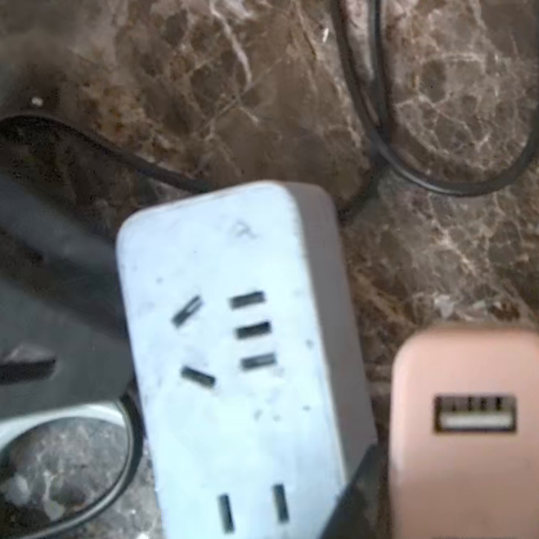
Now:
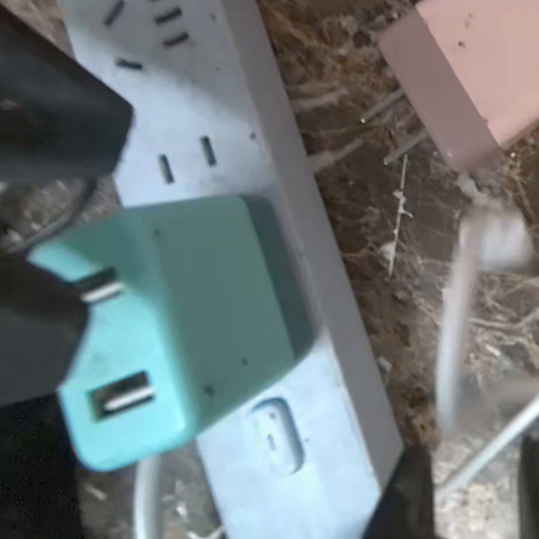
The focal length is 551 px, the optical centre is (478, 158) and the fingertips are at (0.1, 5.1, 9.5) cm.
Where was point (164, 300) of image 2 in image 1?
out of view
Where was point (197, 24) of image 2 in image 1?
[288, 349]
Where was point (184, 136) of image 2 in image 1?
[254, 479]
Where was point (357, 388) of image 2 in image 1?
out of view
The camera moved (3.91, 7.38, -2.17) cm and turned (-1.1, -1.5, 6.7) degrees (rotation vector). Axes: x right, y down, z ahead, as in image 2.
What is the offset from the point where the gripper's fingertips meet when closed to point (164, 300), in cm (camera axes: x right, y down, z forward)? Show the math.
Match in image 1: out of view, so can't triangulate
Depth by eye ~ 9.6 cm
Right of the camera ~ -5.5 cm
Down from the camera ~ 2.3 cm
Offset = (right, down, depth) - fingertips = (-5.5, 2.3, 9.6) - (0.1, 5.1, 9.5) = (-5.6, -2.8, 0.1) cm
Between the fingers? no
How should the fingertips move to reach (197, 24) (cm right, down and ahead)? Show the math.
Match in image 1: (288, 349)
Lens distortion: small
Without the rotation = (288, 349) rotated by (1.1, 1.5, -6.7) degrees = (328, 355)
Shift in y = 355 - 24 = 331 px
Pixels from centre = 355 - 158 = 197 px
Depth = (focal length * move down - pixels from centre * move ahead) / shift = (551 * 7.38 - 197 * (-2.17)) / 331 = (4066.38 - (-427.49)) / 331 = 4493.87 / 331 = 13.6 cm
Right of the camera ~ -6.9 cm
Down from the camera ~ -3.1 cm
Offset = (right, down, depth) - fingertips = (-6.9, -3.1, 13.6) - (0.1, 5.1, 9.5) = (-7.0, -8.2, 4.1) cm
Between the fingers? no
